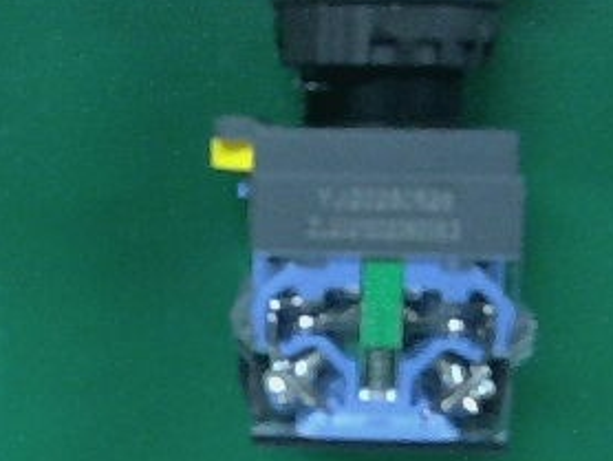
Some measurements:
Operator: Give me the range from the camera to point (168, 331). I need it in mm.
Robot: I'd say 149 mm.
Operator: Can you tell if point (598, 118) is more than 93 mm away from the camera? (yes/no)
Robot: Yes.
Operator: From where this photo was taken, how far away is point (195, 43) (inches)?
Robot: Around 5.7 in.
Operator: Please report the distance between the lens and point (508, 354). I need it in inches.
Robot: I'd say 5.1 in.
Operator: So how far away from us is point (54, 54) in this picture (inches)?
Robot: 5.7 in, roughly.
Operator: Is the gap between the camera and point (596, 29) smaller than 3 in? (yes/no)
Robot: No.
